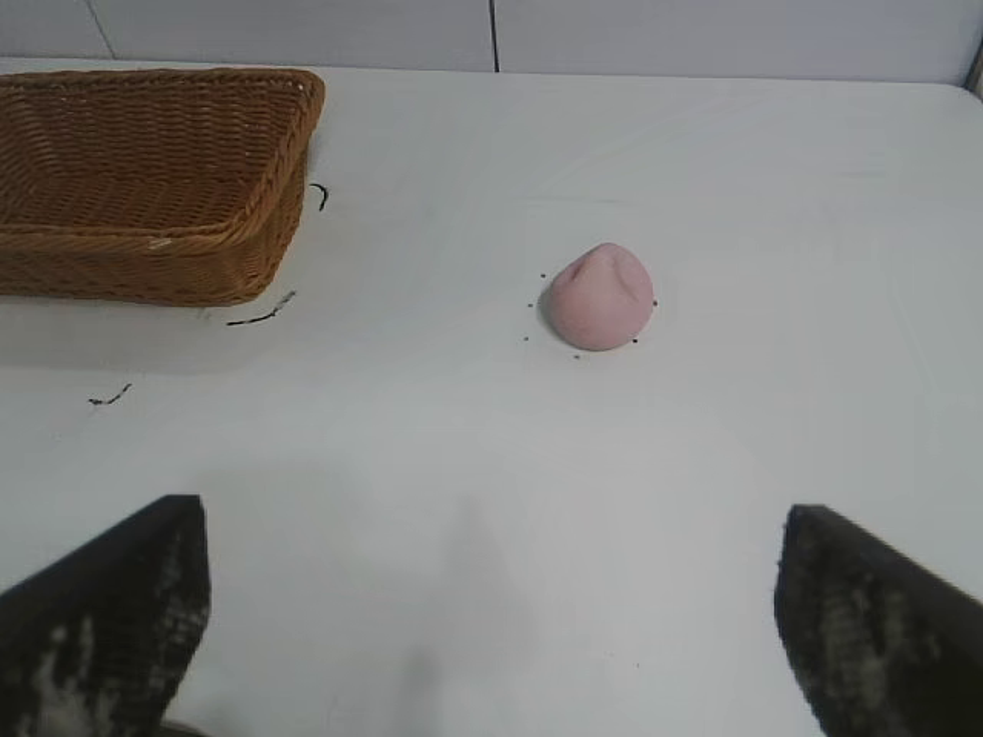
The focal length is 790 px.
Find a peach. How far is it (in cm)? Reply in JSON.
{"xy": [598, 297], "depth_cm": 45.4}
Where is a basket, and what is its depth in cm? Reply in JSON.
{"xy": [146, 175], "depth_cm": 61.3}
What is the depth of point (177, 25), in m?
0.722
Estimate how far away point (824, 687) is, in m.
0.109
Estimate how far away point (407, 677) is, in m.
0.350
